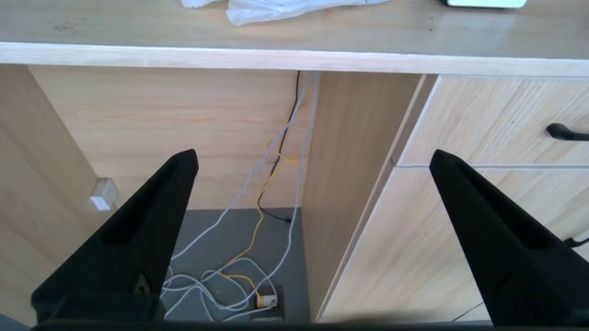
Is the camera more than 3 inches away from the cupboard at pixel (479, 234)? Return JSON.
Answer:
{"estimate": true}
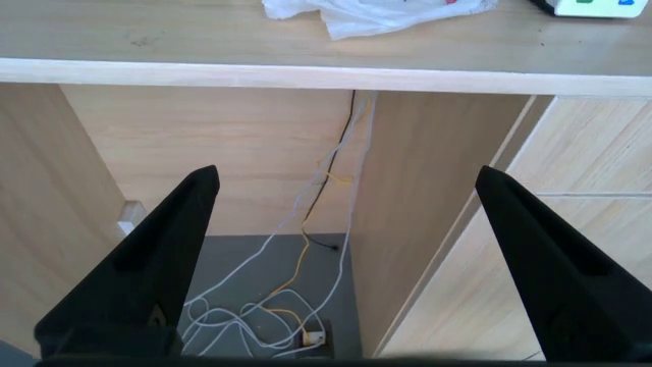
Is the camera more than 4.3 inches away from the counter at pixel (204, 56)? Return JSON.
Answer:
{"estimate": true}
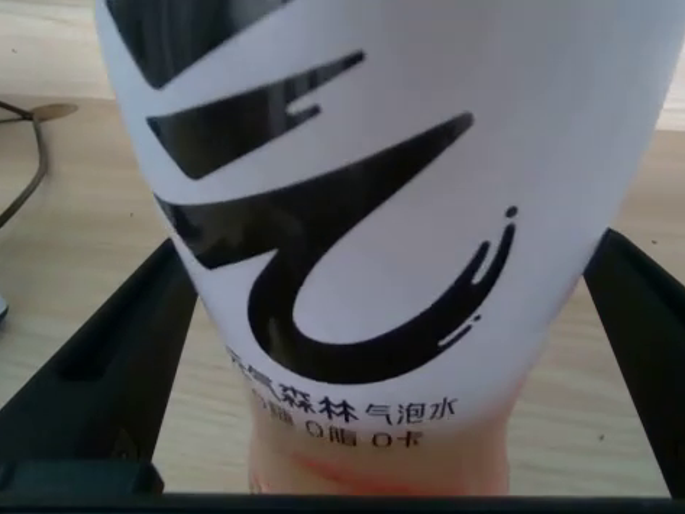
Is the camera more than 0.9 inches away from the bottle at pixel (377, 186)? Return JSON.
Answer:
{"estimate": true}
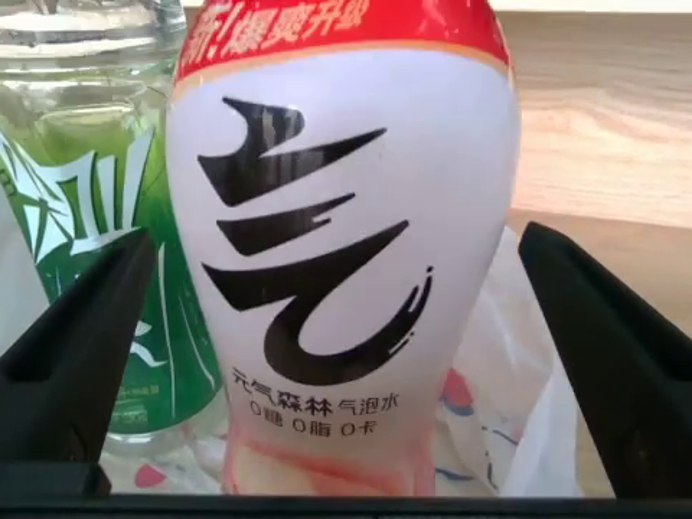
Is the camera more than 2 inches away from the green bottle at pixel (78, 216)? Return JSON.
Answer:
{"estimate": true}
